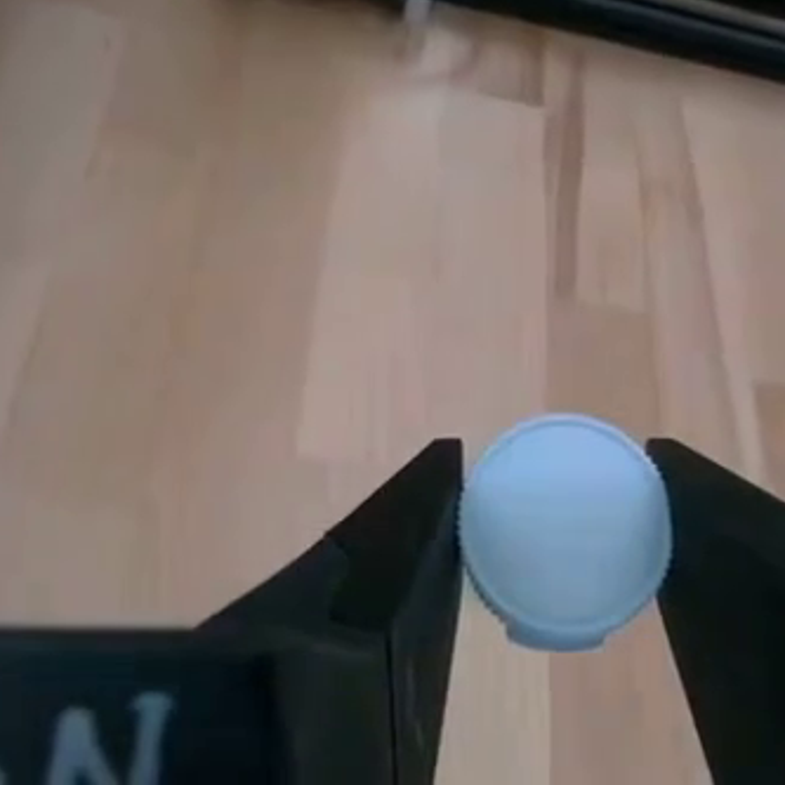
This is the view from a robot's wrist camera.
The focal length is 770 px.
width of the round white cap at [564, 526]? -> about 1 in
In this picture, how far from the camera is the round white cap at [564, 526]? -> about 4 in
